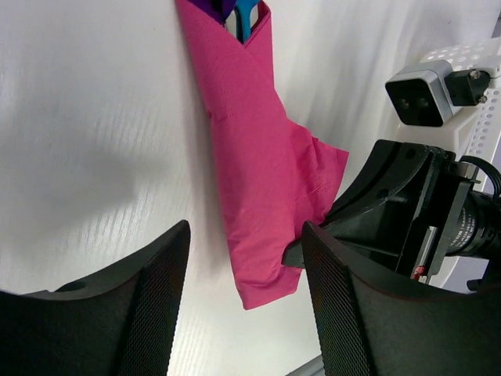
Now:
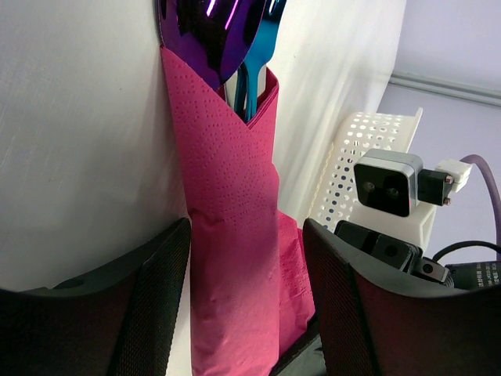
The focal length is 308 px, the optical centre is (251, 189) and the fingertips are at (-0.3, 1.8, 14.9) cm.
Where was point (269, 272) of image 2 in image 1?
[274, 163]
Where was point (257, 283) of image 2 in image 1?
[262, 168]
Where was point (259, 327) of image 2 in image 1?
[270, 204]
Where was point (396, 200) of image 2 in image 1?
[430, 112]
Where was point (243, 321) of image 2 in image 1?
[254, 196]
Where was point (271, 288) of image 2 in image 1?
[277, 175]
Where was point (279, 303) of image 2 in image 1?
[295, 196]
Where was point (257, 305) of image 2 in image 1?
[265, 186]
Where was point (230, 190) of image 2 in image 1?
[231, 94]
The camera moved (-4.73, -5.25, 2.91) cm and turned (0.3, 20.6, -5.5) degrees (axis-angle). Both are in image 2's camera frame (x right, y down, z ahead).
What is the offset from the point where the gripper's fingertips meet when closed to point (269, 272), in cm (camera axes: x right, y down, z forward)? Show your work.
Same point in image 1: (274, 163)
Lens distortion: small
With the camera's turn undone = (274, 163) rotated by (-0.3, -20.6, 5.5) degrees = (163, 161)
Shift in y = 161 - 272 = -111 px
Pixels from centre = 161 - 189 = -28 px
Depth = (focal length * move down - pixels from centre * move ahead) / shift = (308 * (-5.25) - (-28) * 2.91) / (-111) = (-1617 - (-81.48)) / (-111) = -1535.52 / (-111) = 13.8 cm
Right of the camera = (x - centre x) * depth / focal length = (269 - 251) * 13.8 / 308 = 0.8 cm
Down from the camera = (y - centre y) * depth / focal length = (272 - 189) * 13.8 / 308 = 3.7 cm
Offset = (right, down, depth) - fingertips = (0.8, 3.7, 13.8) - (-0.3, 1.8, 14.9) = (1.1, 1.9, -1.1) cm
Between the fingers? yes
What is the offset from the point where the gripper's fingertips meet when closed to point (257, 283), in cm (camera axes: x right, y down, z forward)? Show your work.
Same point in image 1: (262, 168)
Lens distortion: small
With the camera's turn undone = (262, 168) rotated by (-0.3, -20.6, 5.5) degrees = (150, 164)
Shift in y = 164 - 283 = -119 px
Pixels from centre = 164 - 189 = -25 px
Depth = (focal length * move down - pixels from centre * move ahead) / shift = (308 * (-5.25) - (-25) * 2.91) / (-119) = (-1617 - (-72.75)) / (-119) = -1544.25 / (-119) = 13.0 cm
Right of the camera = (x - centre x) * depth / focal length = (257 - 251) * 13.0 / 308 = 0.3 cm
Down from the camera = (y - centre y) * depth / focal length = (283 - 189) * 13.0 / 308 = 4.0 cm
Offset = (right, down, depth) - fingertips = (0.3, 4.0, 13.0) - (-0.3, 1.8, 14.9) = (0.6, 2.2, -1.9) cm
Between the fingers? maybe
